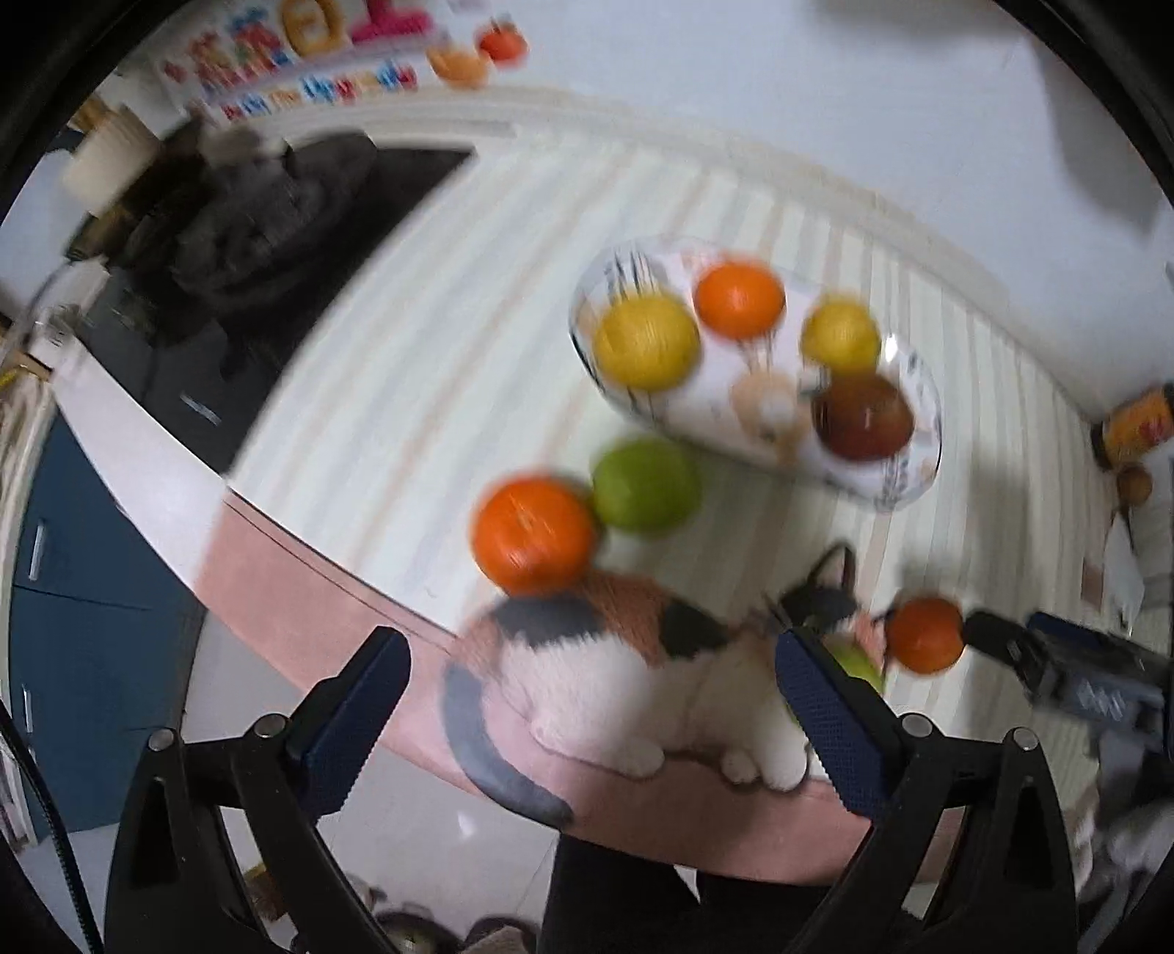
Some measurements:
- In the real world, how wide is the green apple seen at column 644, row 485 (cm)? Digits only.
= 5.9
- For the red apple seen at column 866, row 417 and the patterned oval plate, which is farther from the camera?
= patterned oval plate
- distance from camera to the green apple seen at column 644, row 485 (cm)? Digits only.
= 21.8
